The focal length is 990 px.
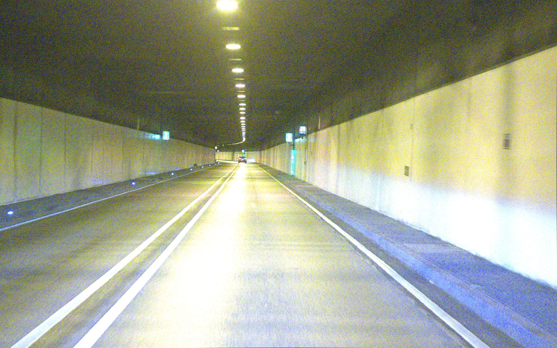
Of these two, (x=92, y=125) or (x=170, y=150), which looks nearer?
(x=92, y=125)

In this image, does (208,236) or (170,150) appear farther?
(170,150)

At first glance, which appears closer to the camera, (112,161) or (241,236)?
(241,236)

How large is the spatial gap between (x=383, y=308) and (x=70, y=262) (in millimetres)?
5636

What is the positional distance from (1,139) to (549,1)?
16.2m

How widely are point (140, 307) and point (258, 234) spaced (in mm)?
9281

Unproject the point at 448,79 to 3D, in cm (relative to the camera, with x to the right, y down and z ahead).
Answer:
(303, -158, 1750)

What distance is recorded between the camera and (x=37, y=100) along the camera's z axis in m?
27.9

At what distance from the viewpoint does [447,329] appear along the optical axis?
8.86m

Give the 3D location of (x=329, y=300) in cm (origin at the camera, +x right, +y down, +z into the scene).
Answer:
(57, 138, 1062)

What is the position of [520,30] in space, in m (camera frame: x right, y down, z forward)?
(3.10, -1.77, 12.65)

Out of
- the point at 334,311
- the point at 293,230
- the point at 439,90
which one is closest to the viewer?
the point at 334,311

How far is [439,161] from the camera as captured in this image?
59.1ft

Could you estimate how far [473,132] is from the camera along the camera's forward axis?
1539 centimetres

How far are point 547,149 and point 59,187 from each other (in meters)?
22.5

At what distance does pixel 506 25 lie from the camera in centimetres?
1351

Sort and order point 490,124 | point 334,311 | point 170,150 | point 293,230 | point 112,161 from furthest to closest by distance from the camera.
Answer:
1. point 170,150
2. point 112,161
3. point 293,230
4. point 490,124
5. point 334,311

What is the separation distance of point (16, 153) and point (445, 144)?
41.7 ft

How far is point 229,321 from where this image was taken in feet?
30.0

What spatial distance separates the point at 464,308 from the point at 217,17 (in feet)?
51.3

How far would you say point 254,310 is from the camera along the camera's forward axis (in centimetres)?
979

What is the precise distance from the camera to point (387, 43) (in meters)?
26.5

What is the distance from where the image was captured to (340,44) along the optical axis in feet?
99.6
